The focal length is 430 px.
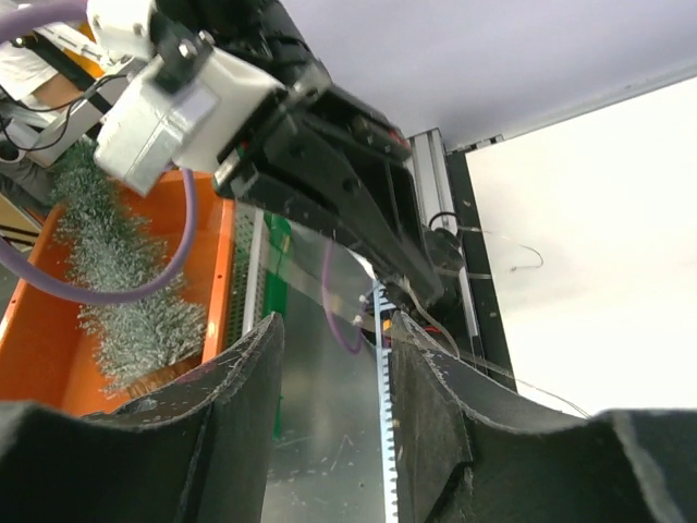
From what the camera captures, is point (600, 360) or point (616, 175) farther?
point (616, 175)

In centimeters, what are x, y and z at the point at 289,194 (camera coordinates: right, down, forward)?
(-2.9, -3.4, 20.7)

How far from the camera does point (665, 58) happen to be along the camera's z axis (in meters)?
0.59

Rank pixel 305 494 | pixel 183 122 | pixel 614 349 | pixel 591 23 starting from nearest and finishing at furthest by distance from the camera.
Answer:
1. pixel 183 122
2. pixel 614 349
3. pixel 305 494
4. pixel 591 23

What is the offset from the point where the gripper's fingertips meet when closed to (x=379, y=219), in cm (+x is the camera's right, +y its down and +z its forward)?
(2.0, -4.3, 6.9)

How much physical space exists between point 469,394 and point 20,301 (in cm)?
63.1

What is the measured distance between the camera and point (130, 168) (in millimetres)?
162

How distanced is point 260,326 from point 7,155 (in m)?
0.59

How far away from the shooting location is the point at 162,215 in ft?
2.19

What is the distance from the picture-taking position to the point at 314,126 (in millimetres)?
189

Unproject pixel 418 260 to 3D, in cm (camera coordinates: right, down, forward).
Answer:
(3.9, -0.2, 23.5)

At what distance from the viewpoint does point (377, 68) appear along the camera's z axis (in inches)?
23.84

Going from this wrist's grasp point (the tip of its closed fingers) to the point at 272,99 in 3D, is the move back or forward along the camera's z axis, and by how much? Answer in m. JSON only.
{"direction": "forward", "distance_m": 0.042}

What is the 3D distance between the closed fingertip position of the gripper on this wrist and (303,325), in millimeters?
482

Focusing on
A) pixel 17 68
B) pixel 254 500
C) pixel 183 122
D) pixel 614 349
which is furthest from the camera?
pixel 17 68

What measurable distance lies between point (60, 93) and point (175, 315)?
962mm

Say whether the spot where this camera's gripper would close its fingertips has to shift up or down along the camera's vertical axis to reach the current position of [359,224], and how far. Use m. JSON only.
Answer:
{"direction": "up", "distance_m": 0.041}

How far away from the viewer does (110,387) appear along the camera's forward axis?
47.4cm

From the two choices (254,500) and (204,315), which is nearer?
(254,500)

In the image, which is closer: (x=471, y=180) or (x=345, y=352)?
(x=345, y=352)

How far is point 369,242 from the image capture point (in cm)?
22.4

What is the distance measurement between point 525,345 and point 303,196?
36.7 cm

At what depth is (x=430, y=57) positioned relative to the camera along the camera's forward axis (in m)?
0.59

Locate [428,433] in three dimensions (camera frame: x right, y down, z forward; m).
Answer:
(0.017, 0.035, 0.089)

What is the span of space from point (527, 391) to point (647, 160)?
321 millimetres

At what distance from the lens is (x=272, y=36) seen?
0.23m

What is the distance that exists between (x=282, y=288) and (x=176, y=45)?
1.622 ft
